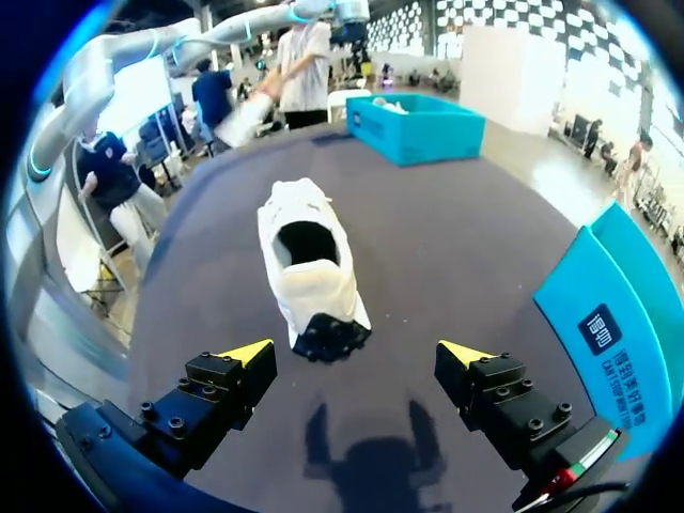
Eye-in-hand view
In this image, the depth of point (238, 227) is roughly 39.6 centimeters.
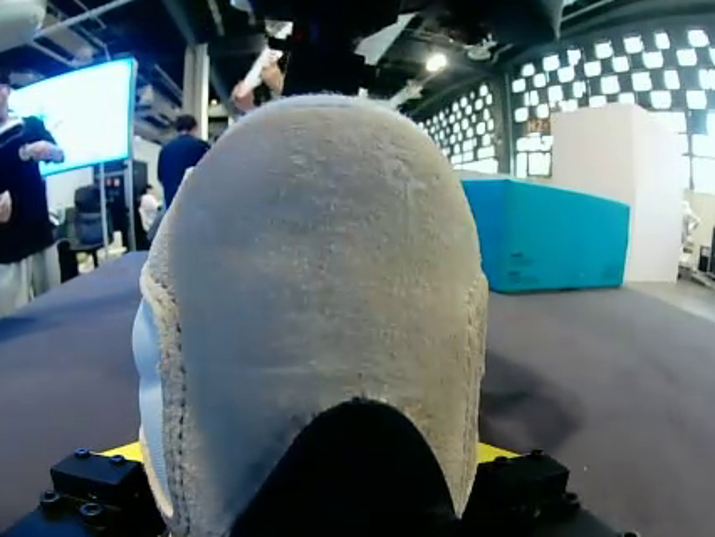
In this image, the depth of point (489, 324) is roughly 30.6 centimeters.
